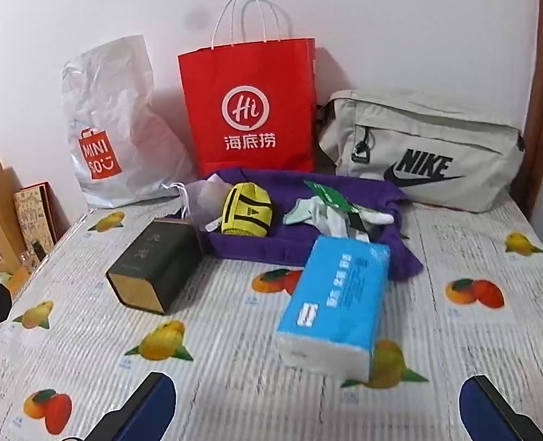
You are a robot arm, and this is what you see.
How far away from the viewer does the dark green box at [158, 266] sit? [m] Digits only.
0.386
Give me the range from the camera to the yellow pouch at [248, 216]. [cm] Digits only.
49.0
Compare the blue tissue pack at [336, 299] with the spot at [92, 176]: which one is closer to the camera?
blue tissue pack at [336, 299]
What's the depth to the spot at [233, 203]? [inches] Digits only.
20.1
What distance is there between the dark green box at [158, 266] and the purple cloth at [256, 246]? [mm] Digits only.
134
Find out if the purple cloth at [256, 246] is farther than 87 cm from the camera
No
